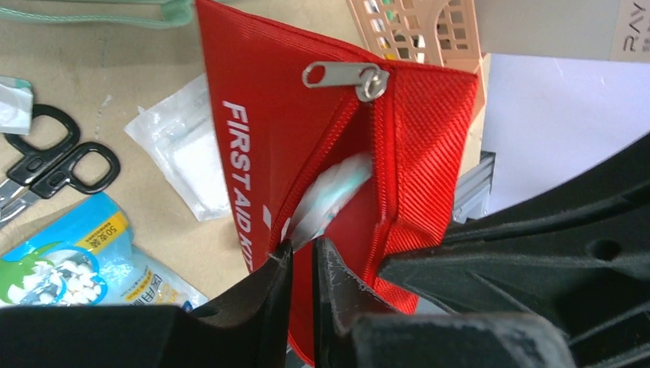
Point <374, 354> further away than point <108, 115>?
no
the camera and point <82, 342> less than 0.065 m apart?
yes
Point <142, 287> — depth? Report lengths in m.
The camera is 0.252 m from point <142, 287>.
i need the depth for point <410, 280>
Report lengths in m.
Approximately 0.145 m.
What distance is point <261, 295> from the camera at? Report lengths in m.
Approximately 0.085 m.
